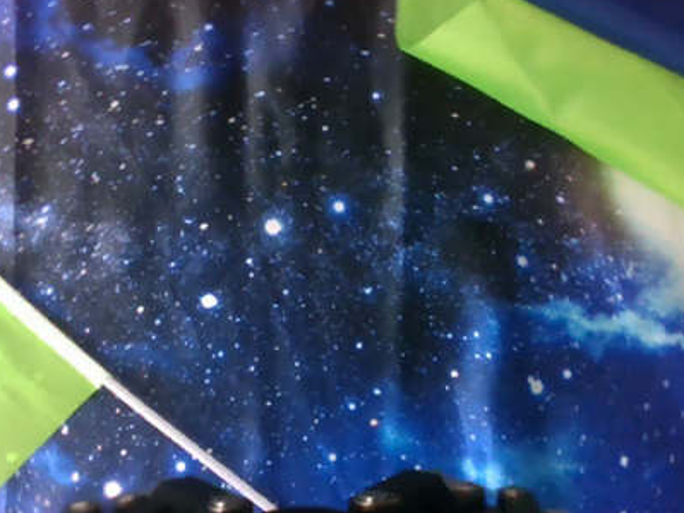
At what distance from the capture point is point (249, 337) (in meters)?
0.419

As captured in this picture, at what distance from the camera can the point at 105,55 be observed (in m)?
0.417

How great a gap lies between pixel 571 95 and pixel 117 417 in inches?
11.57

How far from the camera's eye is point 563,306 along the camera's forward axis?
0.426 metres

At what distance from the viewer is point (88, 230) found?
1.364 ft

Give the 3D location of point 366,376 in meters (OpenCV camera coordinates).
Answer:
(0.013, 0.065, 0.421)

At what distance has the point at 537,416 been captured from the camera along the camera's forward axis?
16.70 inches

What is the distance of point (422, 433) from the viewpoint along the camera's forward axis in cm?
42.1

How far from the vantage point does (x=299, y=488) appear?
0.417 meters

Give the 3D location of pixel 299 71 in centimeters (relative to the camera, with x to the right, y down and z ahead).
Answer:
(-2.3, -10.0, 42.1)

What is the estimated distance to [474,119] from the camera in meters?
0.426

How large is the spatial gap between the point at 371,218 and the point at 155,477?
7.18 inches

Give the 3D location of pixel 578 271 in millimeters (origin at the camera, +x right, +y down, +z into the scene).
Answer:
(129, 8, 428)

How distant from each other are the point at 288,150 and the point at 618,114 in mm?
172

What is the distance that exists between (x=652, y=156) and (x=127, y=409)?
308 millimetres

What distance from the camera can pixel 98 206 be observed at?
1.366 feet

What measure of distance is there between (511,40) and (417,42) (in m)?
0.047

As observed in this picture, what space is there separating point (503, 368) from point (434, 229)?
0.084m
